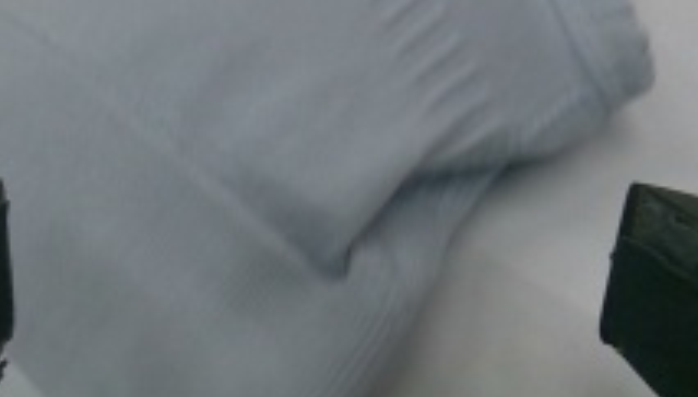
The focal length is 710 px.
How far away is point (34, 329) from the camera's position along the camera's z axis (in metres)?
0.142

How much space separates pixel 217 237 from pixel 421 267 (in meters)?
0.046

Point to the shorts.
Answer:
(312, 96)

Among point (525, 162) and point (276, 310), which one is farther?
point (525, 162)

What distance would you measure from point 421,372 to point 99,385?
0.066 metres

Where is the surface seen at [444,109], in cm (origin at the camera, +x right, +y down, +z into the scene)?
(2.1, -2.0, 16.6)

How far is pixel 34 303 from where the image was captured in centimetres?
14.3

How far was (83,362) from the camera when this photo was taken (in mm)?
140

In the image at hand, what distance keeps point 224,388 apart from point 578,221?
0.094 metres

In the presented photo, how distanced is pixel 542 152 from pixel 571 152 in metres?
0.022

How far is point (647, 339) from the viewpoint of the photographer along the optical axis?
9.1cm

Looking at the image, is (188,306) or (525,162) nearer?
(188,306)

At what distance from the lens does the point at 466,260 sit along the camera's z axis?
0.171 meters

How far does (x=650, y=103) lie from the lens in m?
0.206

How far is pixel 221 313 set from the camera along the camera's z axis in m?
0.145

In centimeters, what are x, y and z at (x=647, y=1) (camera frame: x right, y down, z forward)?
(9.1, -6.1, 23.5)

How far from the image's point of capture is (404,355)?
0.510 feet

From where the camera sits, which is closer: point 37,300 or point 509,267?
point 37,300
